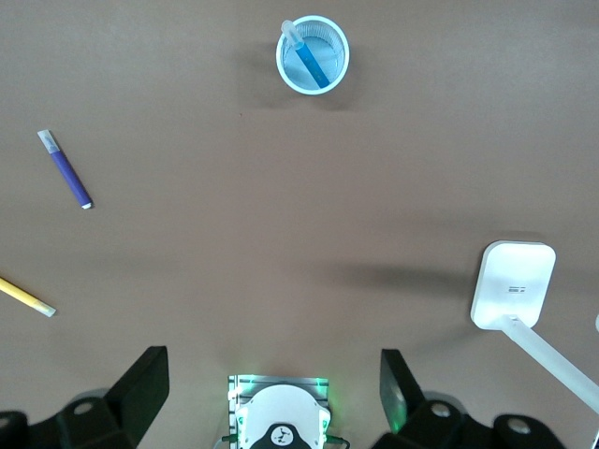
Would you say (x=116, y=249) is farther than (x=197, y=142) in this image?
Yes

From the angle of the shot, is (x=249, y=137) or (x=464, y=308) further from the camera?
(x=464, y=308)

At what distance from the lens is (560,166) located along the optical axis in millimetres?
581

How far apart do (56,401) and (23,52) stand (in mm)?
641

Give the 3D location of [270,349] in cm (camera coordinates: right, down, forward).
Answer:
(-5.8, 23.3, 68.2)

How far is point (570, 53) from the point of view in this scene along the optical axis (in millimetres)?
532

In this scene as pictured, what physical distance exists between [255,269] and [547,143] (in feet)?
1.703

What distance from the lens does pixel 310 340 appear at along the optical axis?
26.63 inches

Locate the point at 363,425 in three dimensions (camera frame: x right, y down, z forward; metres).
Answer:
(0.127, 0.408, 0.737)

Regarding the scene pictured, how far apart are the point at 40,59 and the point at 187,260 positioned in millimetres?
373

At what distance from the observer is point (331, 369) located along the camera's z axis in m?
0.696

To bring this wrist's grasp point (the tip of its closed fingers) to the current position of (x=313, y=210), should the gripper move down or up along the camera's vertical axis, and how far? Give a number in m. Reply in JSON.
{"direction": "up", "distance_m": 0.086}

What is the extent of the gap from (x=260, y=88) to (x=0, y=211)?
0.483m

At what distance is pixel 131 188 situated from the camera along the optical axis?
59.0cm

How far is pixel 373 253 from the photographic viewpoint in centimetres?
62.5

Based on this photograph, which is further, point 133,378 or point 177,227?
point 177,227

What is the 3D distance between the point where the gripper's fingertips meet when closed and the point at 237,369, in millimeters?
586

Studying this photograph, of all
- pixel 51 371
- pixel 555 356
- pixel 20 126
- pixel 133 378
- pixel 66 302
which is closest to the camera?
pixel 133 378

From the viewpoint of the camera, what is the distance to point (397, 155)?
1.889 feet

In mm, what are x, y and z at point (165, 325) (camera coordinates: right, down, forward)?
(-252, 183, 666)

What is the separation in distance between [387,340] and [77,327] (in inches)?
22.76

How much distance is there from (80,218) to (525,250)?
75.1 cm

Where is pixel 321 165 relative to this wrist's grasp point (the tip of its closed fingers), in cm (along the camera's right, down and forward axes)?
(4.2, -15.7, 41.6)

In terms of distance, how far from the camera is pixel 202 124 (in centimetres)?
56.1

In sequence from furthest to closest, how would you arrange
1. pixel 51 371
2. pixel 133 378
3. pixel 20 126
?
pixel 51 371 > pixel 20 126 > pixel 133 378

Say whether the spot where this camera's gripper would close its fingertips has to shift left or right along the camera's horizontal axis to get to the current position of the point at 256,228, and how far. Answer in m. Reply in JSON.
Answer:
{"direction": "left", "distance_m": 0.065}

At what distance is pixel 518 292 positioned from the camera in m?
0.624
